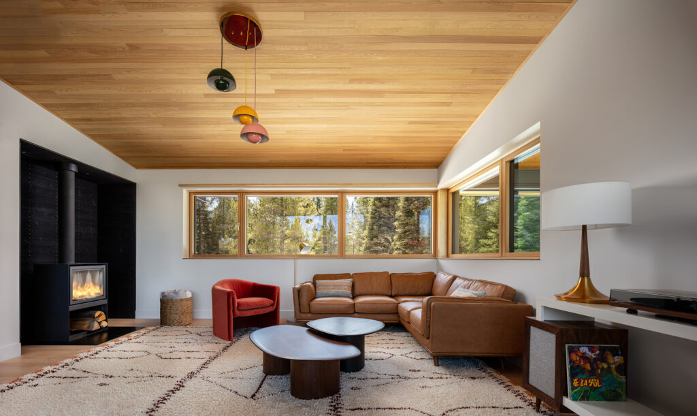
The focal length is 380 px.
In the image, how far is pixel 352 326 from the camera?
3.90m

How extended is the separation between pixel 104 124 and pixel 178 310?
112 inches

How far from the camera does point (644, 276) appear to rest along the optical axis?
7.18ft

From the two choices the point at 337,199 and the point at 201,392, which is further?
the point at 337,199

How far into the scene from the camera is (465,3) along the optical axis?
3041 mm

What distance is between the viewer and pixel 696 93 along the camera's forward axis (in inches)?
73.4

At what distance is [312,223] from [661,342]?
5278 millimetres

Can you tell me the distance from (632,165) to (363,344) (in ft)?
8.58

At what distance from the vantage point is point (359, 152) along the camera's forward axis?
19.7 feet

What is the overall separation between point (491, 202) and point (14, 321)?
18.2 ft

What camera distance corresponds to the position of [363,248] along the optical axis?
673 centimetres

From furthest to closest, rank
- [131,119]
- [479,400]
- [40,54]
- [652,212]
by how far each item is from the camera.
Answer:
[131,119] > [40,54] > [479,400] > [652,212]

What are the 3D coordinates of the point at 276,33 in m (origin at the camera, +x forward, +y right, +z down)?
(3.36, -0.63, -1.54)

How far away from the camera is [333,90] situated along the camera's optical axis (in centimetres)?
428

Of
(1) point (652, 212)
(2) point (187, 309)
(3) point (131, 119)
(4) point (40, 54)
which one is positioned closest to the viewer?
(1) point (652, 212)

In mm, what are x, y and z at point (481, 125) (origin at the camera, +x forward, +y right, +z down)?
(4613, 1607, -994)

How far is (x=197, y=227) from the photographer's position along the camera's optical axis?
6785mm

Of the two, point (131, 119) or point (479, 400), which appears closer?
point (479, 400)

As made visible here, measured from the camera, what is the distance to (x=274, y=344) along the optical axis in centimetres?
320

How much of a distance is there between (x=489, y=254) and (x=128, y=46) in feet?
14.6

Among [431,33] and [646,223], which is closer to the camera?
[646,223]

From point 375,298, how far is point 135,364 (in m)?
3.09

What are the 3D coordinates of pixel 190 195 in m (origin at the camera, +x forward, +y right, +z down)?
(6.79, -2.80, -0.23)
